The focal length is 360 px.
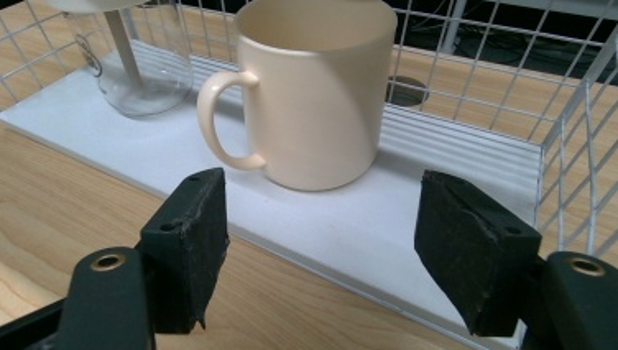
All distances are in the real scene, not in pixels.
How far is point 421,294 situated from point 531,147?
0.145 m

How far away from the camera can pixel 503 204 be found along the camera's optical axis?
0.215 meters

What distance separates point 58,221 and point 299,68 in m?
0.190

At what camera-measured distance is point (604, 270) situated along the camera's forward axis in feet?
0.219

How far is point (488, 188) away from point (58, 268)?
264mm

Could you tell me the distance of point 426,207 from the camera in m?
0.100

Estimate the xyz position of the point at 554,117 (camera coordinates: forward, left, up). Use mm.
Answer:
(299, -200, 47)

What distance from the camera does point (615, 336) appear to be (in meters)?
0.053

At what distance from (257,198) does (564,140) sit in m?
0.184

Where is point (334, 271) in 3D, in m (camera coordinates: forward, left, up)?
(0.186, -0.013, -0.051)

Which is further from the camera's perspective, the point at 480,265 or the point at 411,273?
the point at 411,273

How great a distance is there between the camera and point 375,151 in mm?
230

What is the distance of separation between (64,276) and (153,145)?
0.331ft

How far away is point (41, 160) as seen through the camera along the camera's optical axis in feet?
0.871

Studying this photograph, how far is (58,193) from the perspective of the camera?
0.242 m

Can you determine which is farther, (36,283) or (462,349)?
(36,283)

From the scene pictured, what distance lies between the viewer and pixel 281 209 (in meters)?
0.211

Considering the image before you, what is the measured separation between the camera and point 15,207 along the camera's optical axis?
233mm

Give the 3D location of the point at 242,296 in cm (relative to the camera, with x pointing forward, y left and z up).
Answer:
(18.9, 3.6, -6.6)

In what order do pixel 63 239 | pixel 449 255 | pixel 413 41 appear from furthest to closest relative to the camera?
pixel 413 41 > pixel 63 239 > pixel 449 255

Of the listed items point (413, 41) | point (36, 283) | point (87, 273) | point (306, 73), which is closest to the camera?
point (87, 273)

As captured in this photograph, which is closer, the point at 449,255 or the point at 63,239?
the point at 449,255

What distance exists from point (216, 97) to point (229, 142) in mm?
92
